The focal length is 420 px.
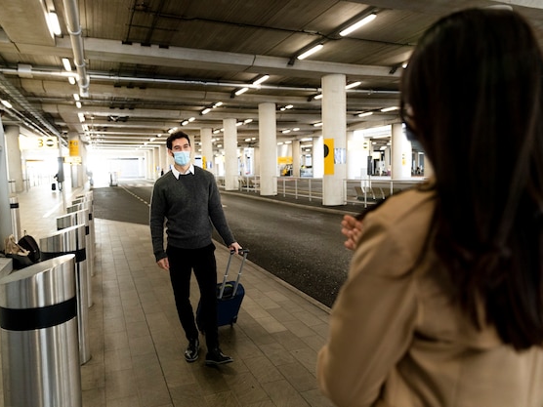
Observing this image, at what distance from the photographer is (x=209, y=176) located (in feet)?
13.3

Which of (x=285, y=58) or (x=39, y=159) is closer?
(x=285, y=58)

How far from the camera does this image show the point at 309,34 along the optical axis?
13.6m

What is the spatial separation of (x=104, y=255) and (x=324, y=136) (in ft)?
38.2

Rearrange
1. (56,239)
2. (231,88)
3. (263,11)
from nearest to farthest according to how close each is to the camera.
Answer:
(56,239)
(263,11)
(231,88)

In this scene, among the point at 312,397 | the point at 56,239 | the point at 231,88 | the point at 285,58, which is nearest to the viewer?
the point at 312,397

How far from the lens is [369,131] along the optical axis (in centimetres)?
4774

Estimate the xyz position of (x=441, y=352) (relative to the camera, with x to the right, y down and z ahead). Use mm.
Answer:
(373, 327, 929)

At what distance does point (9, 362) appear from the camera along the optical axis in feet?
7.44

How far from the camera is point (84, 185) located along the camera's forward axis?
155ft

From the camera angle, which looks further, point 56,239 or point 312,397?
point 56,239

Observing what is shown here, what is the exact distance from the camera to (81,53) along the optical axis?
41.2ft

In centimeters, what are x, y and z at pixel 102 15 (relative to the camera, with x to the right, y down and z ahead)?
(-476, -529, 1170)

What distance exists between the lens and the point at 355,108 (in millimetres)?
29803

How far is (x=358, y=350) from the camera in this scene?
36.9 inches

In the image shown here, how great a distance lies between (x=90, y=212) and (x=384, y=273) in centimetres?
828

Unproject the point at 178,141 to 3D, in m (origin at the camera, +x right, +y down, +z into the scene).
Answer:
(-0.91, -0.61, 4.08)

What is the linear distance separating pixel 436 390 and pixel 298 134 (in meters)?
50.7

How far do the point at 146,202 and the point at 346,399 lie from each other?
24.2 meters

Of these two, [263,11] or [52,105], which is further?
[52,105]

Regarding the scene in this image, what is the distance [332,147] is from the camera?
17981 mm

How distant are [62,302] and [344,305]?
6.61 feet

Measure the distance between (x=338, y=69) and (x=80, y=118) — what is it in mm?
22562
